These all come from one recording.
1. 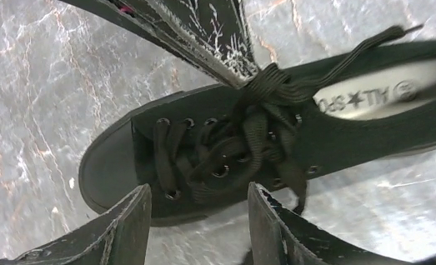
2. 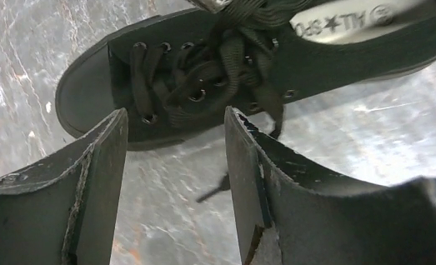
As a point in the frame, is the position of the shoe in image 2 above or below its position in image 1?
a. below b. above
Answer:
b
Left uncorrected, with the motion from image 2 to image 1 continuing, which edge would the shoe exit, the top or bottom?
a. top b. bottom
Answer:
b
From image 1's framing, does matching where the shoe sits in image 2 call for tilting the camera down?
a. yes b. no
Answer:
a
